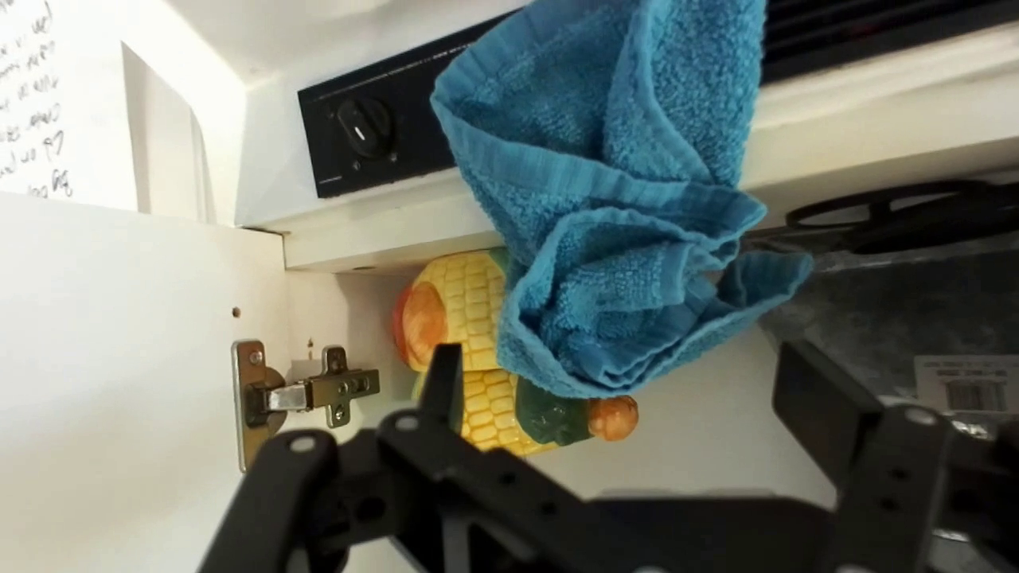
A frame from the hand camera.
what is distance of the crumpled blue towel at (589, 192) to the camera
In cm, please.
It's 20.4 centimeters away.

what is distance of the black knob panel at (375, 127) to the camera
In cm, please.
It's 25.4 centimeters away.

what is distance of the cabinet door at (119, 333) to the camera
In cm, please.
It's 24.3 centimeters away.

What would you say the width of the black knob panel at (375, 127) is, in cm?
About 2.1 centimeters, judging by the image.

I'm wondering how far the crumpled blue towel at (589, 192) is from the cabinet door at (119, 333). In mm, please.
Approximately 201 millimeters.

